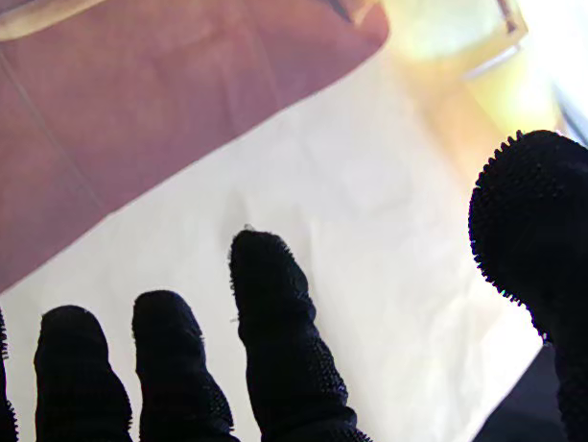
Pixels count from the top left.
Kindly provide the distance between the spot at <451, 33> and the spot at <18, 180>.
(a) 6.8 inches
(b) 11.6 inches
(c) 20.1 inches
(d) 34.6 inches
(d)
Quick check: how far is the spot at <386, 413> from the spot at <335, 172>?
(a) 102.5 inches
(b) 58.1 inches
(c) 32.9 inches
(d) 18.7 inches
(d)
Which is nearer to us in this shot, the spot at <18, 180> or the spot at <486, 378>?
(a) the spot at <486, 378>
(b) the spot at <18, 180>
(b)
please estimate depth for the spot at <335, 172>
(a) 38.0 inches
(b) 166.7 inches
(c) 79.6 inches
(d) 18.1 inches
(a)
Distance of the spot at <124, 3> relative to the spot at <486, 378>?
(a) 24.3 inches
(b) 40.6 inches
(b)
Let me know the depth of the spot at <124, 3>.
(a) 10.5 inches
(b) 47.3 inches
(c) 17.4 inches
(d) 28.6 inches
(d)
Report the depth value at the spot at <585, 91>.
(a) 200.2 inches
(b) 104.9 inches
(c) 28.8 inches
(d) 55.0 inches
(d)
